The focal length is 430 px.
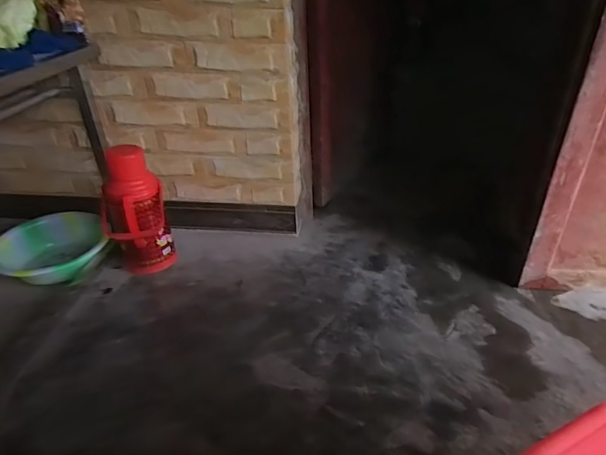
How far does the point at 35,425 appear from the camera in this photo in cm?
111.6

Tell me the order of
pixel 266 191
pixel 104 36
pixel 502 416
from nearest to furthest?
pixel 502 416 → pixel 104 36 → pixel 266 191

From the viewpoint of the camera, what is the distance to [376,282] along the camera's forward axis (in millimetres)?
1486

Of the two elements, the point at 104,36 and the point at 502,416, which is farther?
the point at 104,36

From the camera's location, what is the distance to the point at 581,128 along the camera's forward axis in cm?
109.9

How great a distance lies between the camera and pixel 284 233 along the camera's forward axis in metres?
1.684

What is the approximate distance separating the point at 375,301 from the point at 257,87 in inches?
30.66

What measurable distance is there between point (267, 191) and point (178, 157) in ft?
1.062

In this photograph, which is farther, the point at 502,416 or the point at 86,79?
the point at 86,79

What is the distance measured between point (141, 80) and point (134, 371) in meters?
0.866

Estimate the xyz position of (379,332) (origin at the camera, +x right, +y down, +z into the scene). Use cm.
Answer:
(23.6, 31.9, 130.0)

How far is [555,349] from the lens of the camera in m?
1.226

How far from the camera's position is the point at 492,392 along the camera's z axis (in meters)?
1.104

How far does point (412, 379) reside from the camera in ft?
3.817

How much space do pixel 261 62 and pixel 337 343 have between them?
0.861 m

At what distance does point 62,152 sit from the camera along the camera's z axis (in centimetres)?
152.1

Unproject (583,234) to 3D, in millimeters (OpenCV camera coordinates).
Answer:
(906, 23, 1313)

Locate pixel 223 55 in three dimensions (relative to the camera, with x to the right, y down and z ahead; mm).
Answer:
(-228, -505, 1285)

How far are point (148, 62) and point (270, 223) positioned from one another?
683mm

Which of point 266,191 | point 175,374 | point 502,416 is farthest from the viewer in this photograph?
point 266,191

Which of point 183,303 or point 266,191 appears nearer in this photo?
point 183,303

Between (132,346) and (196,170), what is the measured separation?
24.15 inches

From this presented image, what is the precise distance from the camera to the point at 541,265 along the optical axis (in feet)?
4.534
